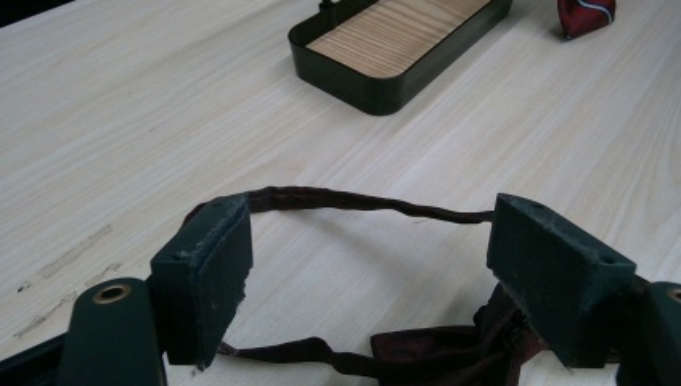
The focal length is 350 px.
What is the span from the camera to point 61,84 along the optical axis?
0.279 m

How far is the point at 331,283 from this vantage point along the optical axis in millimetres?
170

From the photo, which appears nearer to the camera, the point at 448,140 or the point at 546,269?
the point at 546,269

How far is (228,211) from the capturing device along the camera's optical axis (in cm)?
8.7

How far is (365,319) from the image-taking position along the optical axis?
0.523 feet

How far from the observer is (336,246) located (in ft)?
0.596

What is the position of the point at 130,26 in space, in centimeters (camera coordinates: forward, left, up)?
(33.1, 20.0, 15.9)

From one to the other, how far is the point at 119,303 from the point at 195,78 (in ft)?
0.825

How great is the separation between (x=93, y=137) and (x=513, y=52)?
12.67 inches

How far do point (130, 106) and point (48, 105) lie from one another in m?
0.067

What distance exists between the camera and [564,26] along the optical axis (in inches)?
11.05

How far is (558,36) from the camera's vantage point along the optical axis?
29.0cm

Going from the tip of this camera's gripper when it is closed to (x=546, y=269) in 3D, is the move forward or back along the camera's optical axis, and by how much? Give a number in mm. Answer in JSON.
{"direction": "back", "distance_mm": 34}

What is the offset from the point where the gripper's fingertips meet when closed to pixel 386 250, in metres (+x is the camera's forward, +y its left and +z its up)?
(0.067, -0.014, -0.023)

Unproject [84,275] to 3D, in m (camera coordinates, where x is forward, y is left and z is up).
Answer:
(0.178, 0.132, -0.043)

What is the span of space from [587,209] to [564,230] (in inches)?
5.54

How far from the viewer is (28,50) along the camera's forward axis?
1.028 ft

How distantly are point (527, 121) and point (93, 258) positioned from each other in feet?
0.898

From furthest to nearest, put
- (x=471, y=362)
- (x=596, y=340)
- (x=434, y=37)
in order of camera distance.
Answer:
(x=434, y=37) > (x=471, y=362) > (x=596, y=340)

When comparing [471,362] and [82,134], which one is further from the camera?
[82,134]

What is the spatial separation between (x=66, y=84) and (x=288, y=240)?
24.3cm

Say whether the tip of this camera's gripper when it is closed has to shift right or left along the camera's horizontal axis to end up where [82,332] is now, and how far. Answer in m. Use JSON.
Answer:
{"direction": "left", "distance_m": 0.052}

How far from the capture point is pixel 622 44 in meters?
0.279

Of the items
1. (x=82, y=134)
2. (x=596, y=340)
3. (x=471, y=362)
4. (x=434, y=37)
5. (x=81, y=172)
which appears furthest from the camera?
(x=434, y=37)

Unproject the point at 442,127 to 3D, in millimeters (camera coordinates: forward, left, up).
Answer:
(230, -69, 43)

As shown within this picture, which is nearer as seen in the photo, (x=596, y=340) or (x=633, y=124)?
(x=596, y=340)

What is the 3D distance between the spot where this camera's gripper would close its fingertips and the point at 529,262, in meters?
0.047
